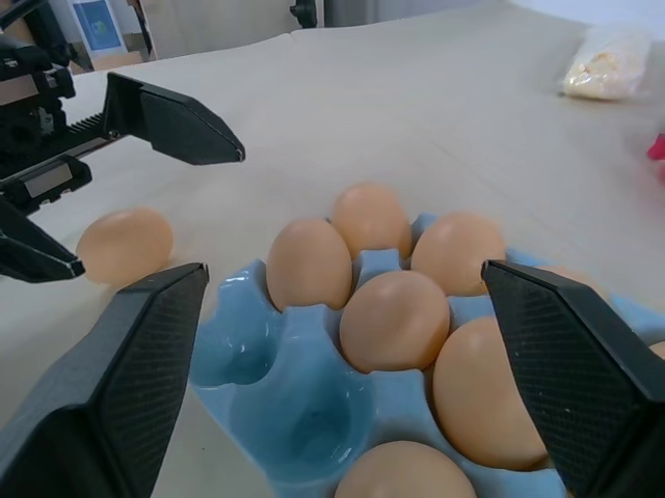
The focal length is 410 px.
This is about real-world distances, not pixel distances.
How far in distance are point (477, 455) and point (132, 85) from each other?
0.20 m

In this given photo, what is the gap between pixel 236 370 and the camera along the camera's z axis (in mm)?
179

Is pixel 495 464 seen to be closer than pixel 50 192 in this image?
Yes

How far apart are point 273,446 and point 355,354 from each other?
4.3 cm

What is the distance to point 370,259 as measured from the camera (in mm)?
188

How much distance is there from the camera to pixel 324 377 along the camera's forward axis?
0.15m

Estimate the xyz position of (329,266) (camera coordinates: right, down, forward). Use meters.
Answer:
(0.001, 0.008, 0.182)

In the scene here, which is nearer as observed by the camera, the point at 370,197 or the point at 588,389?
the point at 588,389

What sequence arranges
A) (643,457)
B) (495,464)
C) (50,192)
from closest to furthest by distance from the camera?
(643,457) < (495,464) < (50,192)

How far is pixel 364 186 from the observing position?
21.7cm

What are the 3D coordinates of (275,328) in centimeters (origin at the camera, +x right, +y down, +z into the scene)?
(-2.2, 3.6, 18.2)

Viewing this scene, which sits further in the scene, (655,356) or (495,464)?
(495,464)

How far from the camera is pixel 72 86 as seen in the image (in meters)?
0.18

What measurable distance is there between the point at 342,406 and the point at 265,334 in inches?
2.06

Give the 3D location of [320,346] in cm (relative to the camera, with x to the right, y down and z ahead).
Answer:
(-0.2, 3.7, 15.5)

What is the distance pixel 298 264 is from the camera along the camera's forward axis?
0.602ft

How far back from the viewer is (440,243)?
183 mm

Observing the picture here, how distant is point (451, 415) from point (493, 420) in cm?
1.3

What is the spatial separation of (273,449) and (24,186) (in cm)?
14.6

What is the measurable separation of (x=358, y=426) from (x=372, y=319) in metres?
0.04

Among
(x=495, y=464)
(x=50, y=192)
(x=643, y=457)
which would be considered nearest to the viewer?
(x=643, y=457)

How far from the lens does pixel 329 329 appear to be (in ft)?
0.54

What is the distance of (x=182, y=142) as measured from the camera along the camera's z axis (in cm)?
18.9
